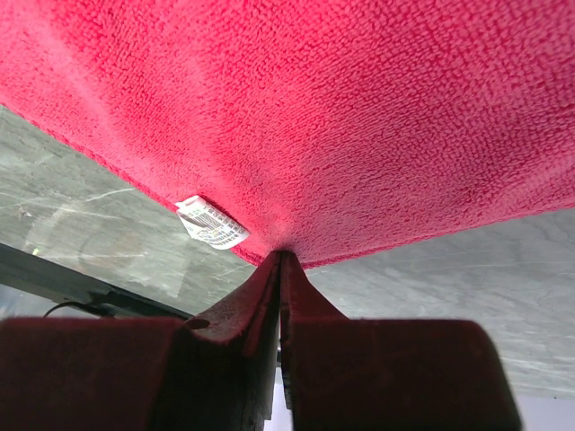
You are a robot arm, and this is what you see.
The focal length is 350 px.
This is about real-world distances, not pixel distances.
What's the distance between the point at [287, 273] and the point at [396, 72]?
7 cm.
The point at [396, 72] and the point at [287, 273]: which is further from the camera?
The point at [287, 273].
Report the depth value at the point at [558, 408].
34 cm.
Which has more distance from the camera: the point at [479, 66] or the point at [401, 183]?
The point at [401, 183].
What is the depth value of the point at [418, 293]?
16 cm.
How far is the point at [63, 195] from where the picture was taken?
14 cm.
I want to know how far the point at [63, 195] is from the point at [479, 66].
15 cm.
